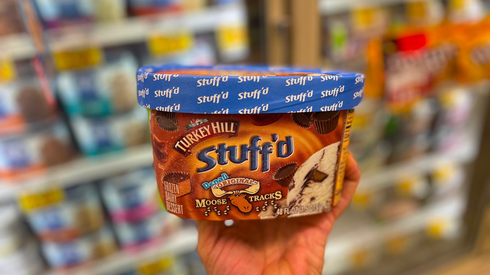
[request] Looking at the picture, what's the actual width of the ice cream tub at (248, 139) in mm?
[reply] 158
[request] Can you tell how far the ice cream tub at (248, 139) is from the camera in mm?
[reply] 338
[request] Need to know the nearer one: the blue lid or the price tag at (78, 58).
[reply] blue lid
